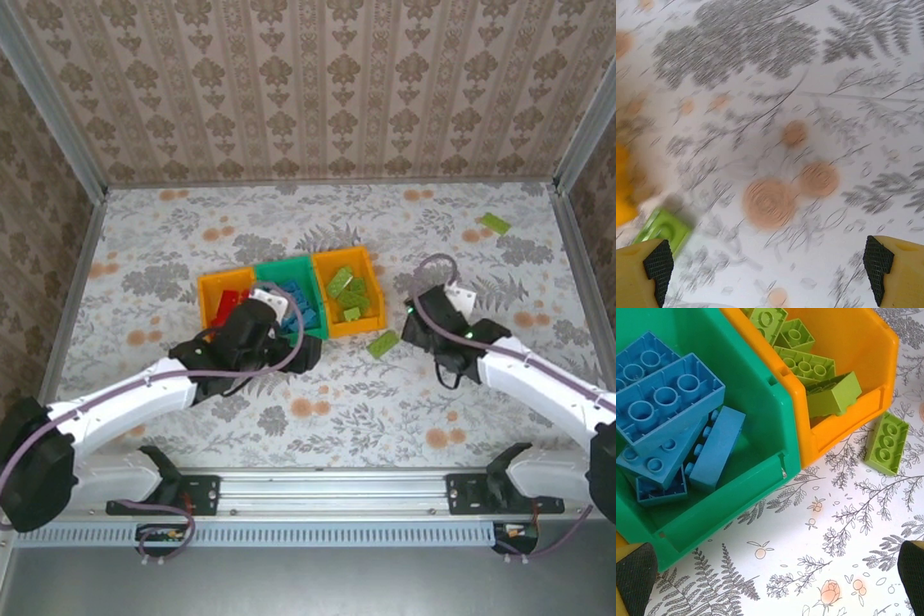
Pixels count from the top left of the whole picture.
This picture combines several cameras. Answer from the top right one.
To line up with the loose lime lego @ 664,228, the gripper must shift left.
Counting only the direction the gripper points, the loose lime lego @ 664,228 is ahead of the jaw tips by 7.3 cm.
